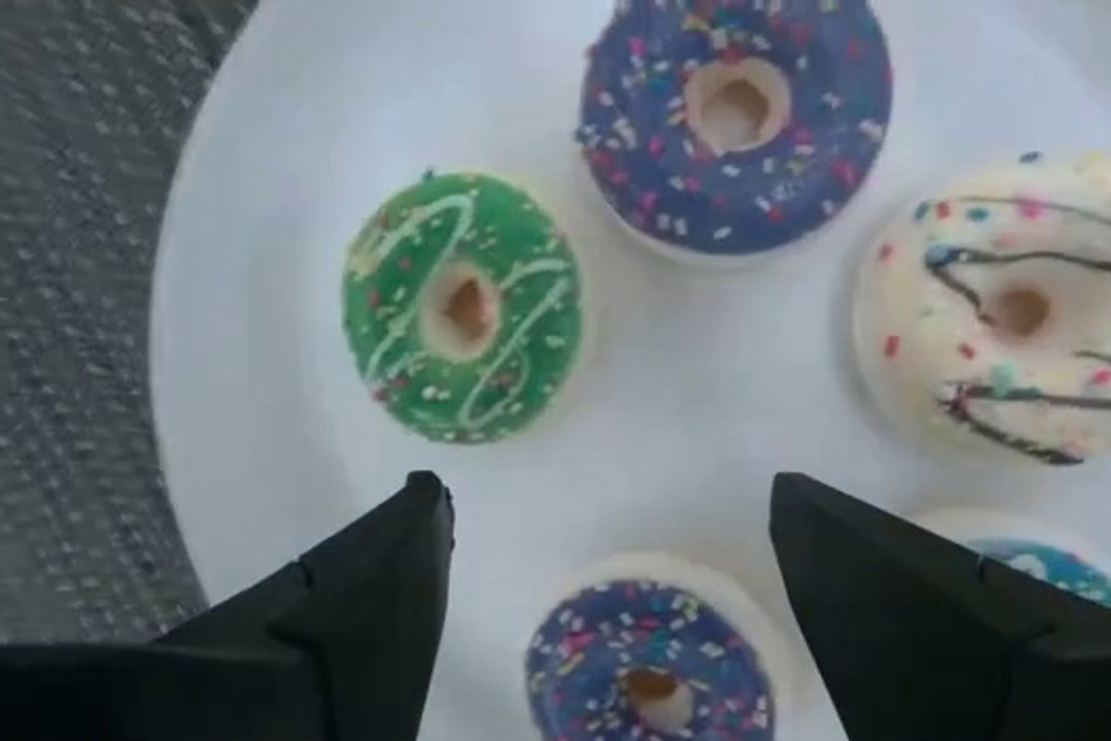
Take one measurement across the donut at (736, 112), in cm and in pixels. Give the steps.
True size ≈ 4.7 cm
Opposite edges: (576, 132), (885, 132)
Apparent size = 885 - 576 = 309 px
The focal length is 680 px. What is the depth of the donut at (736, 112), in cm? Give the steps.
Distance from the camera = focal length × true size / apparent size = 680 × 4.7 / 309 = 10.3 cm
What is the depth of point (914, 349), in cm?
10.7
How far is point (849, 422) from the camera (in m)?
0.123
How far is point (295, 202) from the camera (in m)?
0.130
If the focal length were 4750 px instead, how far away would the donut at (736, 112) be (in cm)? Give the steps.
Distance from the camera = focal length × true size / apparent size = 4750 × 4.7 / 309 = 72.2 cm
